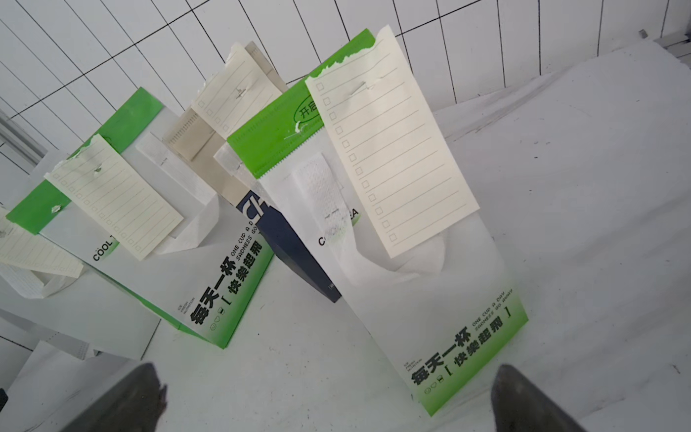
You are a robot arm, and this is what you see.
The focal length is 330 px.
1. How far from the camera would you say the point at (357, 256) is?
24.3 centimeters, roughly.
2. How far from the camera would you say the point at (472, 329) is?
28.9 centimeters, roughly.
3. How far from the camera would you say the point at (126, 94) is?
59.2 centimeters, roughly.
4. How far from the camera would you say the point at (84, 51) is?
53.8 centimeters, roughly.
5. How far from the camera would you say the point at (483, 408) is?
30.2 centimeters, roughly.
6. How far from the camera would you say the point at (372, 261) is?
25.0 centimeters, roughly.
